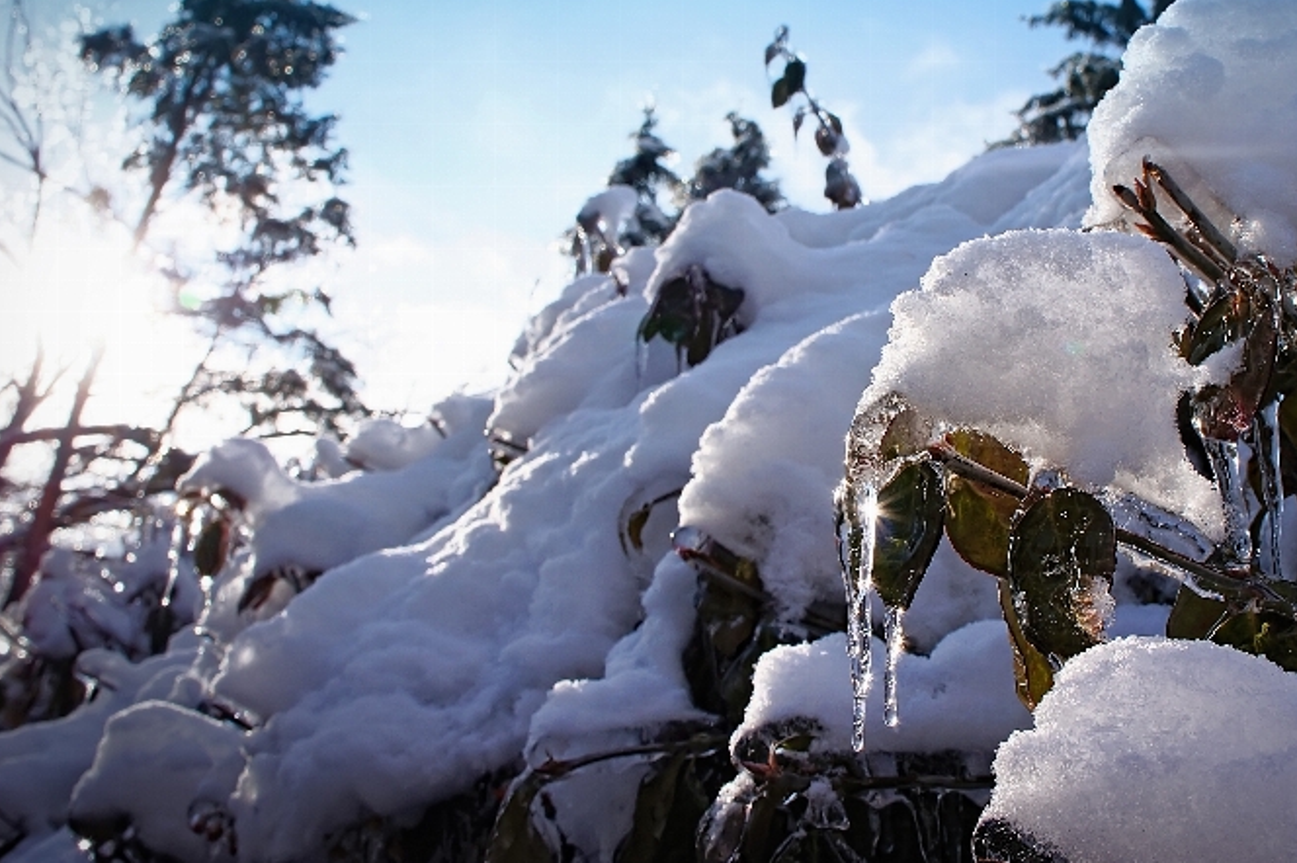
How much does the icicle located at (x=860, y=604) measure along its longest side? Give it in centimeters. 9 centimeters
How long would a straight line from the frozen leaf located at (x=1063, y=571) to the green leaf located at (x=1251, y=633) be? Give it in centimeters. 9 centimeters
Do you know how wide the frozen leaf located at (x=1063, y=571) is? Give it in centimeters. 3 centimeters
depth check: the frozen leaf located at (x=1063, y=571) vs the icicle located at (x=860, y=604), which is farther the icicle
